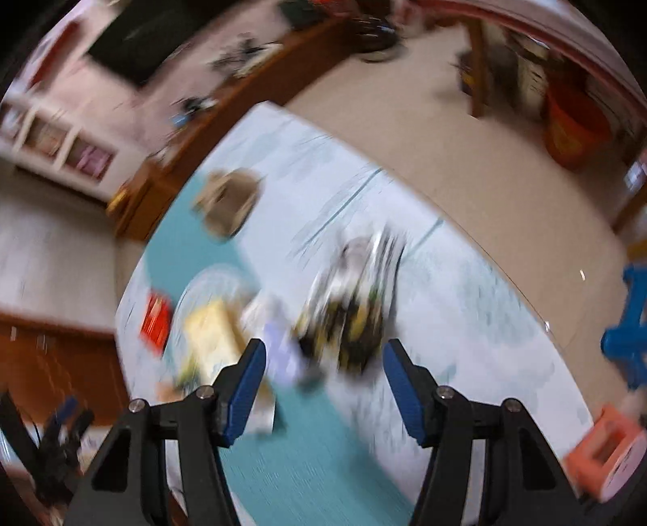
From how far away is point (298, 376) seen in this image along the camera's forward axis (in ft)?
0.611

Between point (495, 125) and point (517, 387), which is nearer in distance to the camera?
point (517, 387)

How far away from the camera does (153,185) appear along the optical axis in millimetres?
1126

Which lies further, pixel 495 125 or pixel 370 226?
pixel 495 125

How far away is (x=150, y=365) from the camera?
0.349 metres

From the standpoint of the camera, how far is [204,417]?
0.061 m

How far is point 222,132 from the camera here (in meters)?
1.241

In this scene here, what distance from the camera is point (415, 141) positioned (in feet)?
2.959

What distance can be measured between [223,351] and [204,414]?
0.166 meters

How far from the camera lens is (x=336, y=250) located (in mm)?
232

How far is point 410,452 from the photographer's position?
16.4 cm

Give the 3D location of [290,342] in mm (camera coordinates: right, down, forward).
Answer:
(-27, 51, 194)

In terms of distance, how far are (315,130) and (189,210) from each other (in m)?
0.250

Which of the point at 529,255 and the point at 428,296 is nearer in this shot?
the point at 428,296

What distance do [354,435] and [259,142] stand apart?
15.44 inches

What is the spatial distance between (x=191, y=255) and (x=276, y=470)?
31.5 cm

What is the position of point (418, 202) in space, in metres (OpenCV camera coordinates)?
(0.086, -0.070, 0.206)
